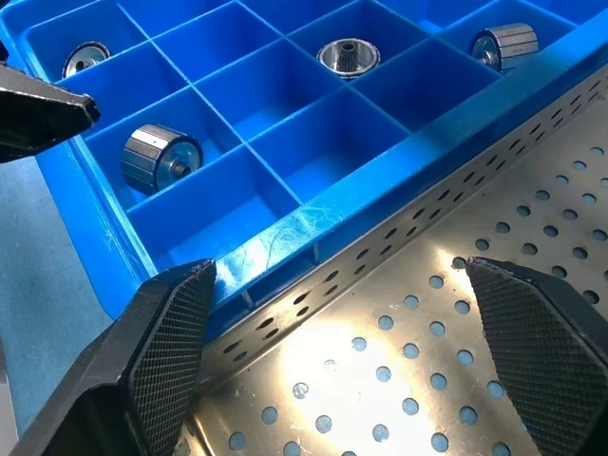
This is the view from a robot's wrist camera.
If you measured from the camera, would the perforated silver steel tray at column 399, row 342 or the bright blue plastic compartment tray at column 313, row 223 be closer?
It looks like the bright blue plastic compartment tray is nearer.

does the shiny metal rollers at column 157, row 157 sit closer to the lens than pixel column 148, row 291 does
no

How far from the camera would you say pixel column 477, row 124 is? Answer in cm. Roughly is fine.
I'd say 14 cm.

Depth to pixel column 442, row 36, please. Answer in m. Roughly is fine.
Depth: 0.19 m.

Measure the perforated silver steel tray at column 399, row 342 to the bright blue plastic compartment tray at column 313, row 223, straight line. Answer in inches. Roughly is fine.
Around 3 in.

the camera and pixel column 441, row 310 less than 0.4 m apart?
yes

